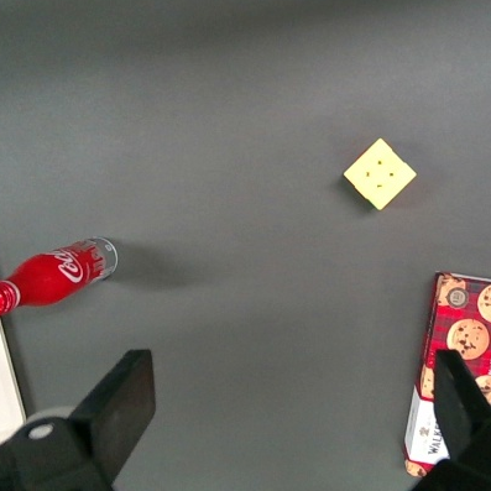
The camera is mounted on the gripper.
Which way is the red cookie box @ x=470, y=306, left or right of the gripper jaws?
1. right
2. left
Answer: 1
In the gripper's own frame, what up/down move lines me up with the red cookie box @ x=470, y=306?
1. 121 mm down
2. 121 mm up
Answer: 1
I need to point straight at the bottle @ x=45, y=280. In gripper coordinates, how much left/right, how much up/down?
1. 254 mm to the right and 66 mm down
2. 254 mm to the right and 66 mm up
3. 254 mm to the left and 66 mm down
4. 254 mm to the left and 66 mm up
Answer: 3
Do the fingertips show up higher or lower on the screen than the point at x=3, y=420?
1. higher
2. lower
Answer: 1
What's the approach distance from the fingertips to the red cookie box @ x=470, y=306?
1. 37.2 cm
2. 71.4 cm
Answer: 1
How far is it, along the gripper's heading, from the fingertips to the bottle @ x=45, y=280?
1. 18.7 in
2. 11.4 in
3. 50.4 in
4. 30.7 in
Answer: 2
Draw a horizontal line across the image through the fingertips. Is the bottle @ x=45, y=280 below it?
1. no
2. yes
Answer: 1
